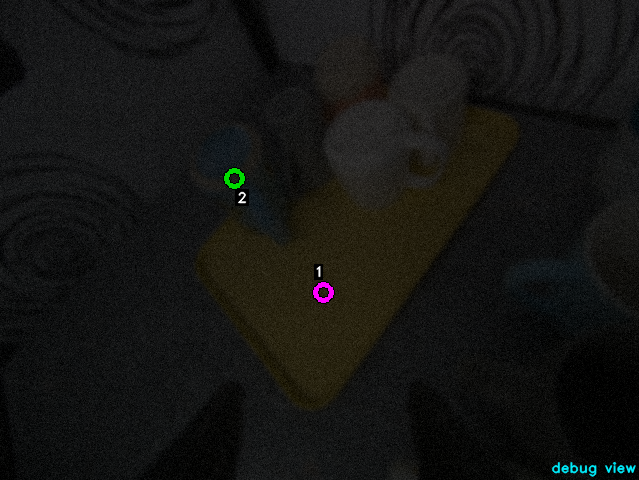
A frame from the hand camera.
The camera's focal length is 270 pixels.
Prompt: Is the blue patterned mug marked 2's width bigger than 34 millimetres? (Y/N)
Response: Y

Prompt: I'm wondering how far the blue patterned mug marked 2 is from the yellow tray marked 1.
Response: 149 millimetres

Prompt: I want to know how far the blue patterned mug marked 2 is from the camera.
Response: 276 millimetres

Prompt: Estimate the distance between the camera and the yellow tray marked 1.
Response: 312 millimetres

